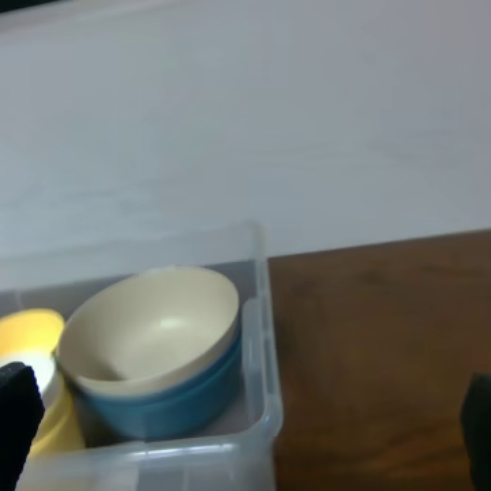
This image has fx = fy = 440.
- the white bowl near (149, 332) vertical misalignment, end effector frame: 19.7 centimeters down
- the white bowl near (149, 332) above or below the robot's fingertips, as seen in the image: above
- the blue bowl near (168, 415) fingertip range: 27.7 centimeters
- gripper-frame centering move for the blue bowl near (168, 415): 6.1 centimeters left and 19.5 centimeters down
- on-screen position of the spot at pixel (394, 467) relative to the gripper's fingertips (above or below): below
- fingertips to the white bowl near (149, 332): 37.1 centimeters
